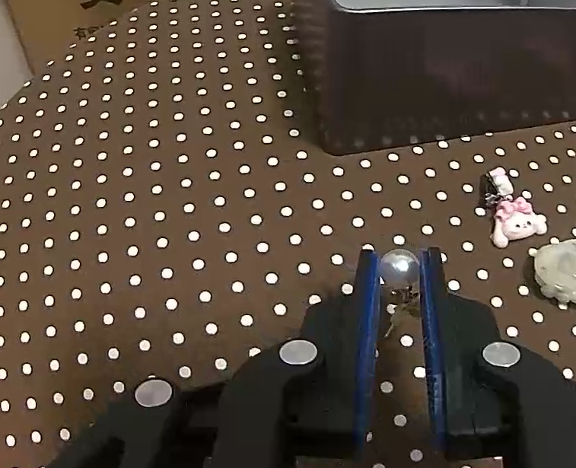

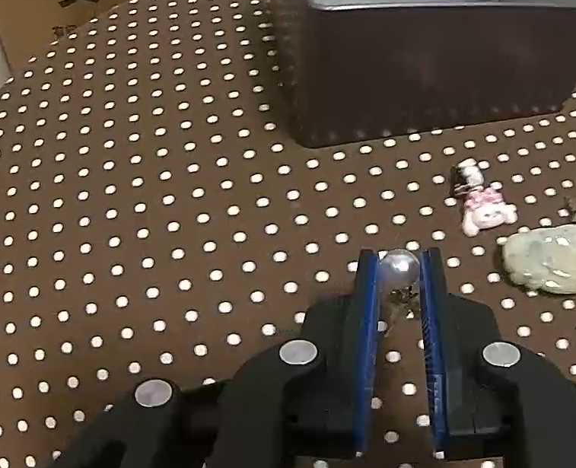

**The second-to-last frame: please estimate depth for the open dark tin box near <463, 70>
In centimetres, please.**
About 15.5 centimeters

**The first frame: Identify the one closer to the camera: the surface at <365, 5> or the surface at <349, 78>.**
The surface at <349, 78>

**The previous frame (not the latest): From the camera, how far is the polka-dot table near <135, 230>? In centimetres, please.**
About 17.2 centimeters

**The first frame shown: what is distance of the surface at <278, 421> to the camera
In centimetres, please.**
About 7.0 centimeters

